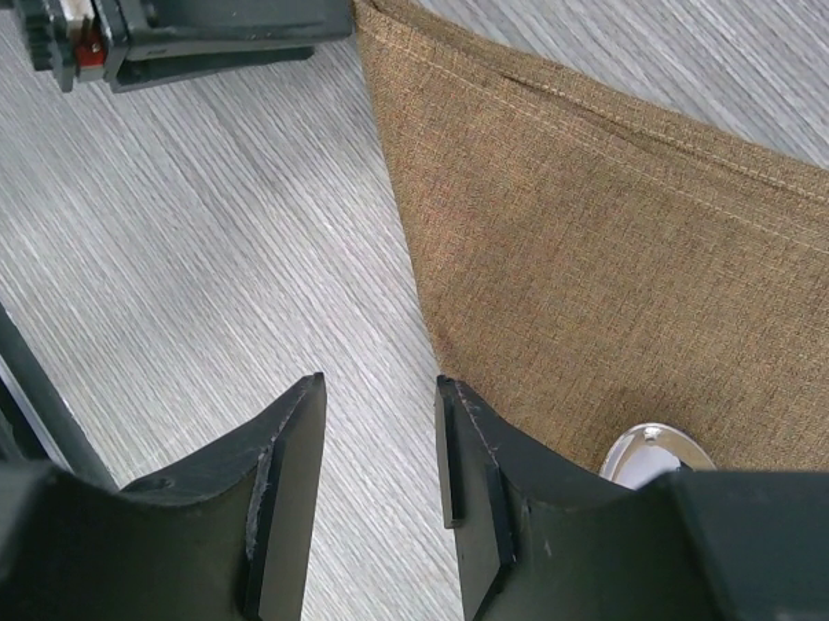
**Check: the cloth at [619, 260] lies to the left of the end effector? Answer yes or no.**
no

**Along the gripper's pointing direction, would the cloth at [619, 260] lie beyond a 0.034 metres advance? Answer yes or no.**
yes

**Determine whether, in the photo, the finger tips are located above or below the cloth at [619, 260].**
below

